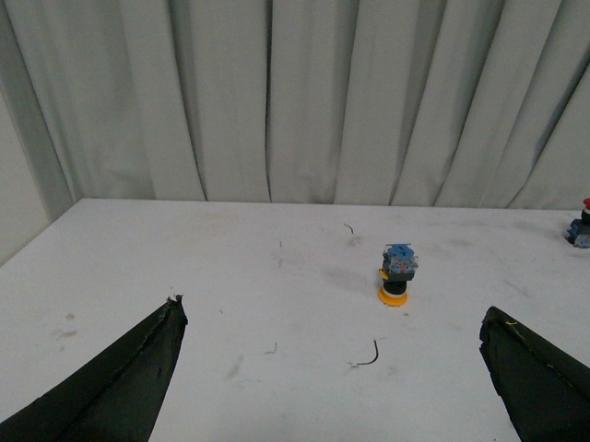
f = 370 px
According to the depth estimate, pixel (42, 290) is 48.7 cm from the camera.
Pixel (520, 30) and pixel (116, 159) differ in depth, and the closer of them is pixel (520, 30).
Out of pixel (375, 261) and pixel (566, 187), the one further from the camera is pixel (566, 187).
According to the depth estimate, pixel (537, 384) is 8.0 cm from the camera.
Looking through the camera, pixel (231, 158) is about 64.5 cm away.
